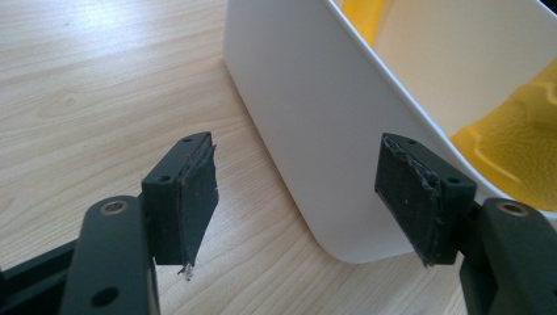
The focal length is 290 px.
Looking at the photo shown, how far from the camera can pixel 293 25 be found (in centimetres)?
17.0

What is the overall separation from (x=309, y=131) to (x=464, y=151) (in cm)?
8.7

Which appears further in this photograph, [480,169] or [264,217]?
[264,217]

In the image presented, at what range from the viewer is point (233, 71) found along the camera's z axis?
0.269 metres

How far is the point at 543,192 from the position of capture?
0.130 m

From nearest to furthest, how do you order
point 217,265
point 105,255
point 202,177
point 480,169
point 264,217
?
point 105,255
point 202,177
point 480,169
point 217,265
point 264,217

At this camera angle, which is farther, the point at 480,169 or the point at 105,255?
the point at 480,169

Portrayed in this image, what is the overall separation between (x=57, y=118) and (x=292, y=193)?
0.191m

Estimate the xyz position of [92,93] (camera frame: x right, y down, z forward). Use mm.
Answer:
(-155, -53, 236)

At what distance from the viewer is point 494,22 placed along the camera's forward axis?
8.84 inches

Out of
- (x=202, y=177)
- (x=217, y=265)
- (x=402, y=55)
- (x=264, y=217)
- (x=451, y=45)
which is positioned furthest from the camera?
(x=402, y=55)

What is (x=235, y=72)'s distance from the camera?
263 millimetres

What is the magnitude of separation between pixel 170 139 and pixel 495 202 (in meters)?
0.220

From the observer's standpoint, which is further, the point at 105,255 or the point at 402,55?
the point at 402,55

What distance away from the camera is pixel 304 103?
0.596 feet

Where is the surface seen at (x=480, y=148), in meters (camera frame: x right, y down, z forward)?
(0.102, -0.004, 0.143)

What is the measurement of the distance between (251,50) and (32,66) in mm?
182

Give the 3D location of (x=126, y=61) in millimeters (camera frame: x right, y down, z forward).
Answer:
(-141, -90, 263)

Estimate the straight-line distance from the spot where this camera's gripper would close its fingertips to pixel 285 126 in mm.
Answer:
103

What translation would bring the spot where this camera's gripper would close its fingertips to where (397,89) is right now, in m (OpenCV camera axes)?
(0.040, -0.021, 0.000)

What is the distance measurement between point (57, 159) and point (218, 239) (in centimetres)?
12.9

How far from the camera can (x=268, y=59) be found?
20.7 cm

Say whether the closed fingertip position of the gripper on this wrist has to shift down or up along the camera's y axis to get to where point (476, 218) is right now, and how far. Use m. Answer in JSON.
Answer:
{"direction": "down", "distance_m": 0.020}

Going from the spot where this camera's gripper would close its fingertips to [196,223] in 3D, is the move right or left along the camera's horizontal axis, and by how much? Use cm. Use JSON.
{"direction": "left", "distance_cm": 3.0}

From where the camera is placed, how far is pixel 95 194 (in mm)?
198

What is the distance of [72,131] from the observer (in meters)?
0.215

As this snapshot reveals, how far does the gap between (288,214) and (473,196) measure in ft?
0.552
